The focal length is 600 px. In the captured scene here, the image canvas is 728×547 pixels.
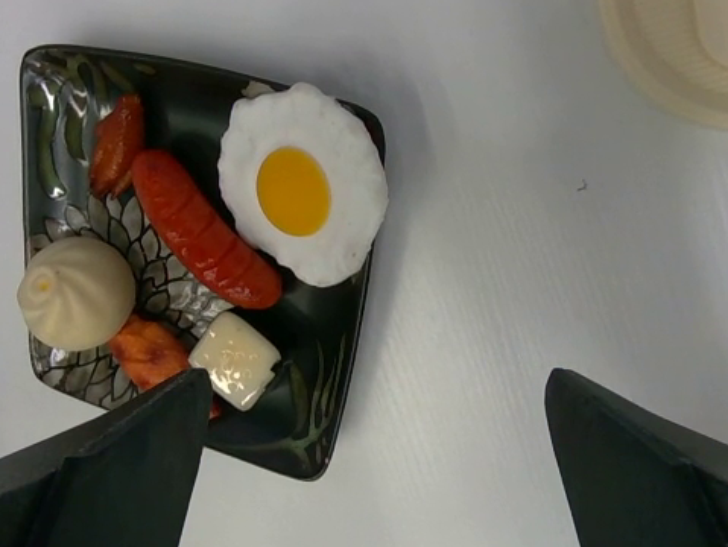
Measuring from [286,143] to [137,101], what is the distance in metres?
0.08

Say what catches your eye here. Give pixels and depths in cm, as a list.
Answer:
- round cream lid (681,70): 21.8 cm
- fried egg (301,184): 26.1 cm

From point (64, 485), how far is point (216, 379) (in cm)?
21.8

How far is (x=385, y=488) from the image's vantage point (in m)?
0.32

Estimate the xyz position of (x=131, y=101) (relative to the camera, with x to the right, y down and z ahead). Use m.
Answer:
(-0.109, -0.080, 0.285)

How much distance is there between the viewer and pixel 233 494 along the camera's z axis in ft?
1.17

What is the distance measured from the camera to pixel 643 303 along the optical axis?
252mm

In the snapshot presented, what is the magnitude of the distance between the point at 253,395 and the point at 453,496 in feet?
0.39

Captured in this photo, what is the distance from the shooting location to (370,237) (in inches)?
10.00

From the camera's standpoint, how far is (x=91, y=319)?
29.5 centimetres

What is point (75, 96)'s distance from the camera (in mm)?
295

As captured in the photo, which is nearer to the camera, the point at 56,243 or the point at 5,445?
the point at 56,243

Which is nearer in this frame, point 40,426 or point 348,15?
point 348,15

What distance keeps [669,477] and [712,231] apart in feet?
0.62

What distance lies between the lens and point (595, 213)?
0.25 metres

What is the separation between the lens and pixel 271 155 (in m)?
0.27

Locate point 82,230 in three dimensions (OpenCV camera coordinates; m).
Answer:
(-0.151, -0.023, 0.326)

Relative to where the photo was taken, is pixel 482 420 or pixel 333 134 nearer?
pixel 333 134
